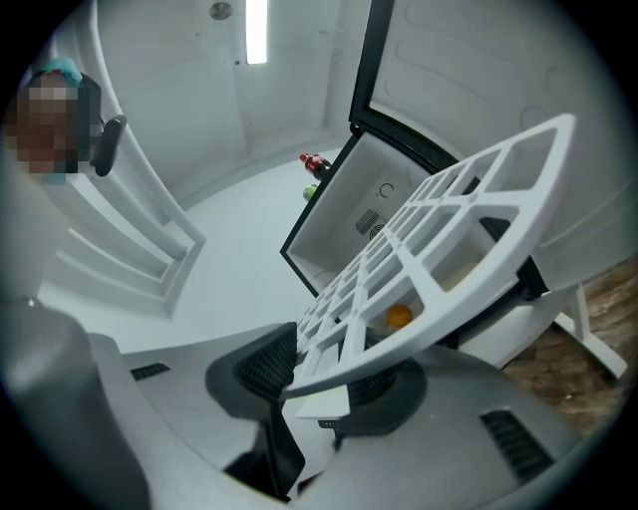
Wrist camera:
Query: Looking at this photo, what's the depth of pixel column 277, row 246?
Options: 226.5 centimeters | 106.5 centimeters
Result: 106.5 centimeters
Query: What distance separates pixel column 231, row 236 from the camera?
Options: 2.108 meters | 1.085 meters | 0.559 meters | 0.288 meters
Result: 1.085 meters
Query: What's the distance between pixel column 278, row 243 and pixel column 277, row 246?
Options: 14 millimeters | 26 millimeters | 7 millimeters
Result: 26 millimeters
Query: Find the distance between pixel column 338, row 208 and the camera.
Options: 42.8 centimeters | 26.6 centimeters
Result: 42.8 centimeters
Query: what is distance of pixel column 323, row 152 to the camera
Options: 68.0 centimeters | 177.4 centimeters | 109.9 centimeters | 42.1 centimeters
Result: 177.4 centimeters
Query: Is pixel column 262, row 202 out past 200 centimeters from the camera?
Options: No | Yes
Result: No
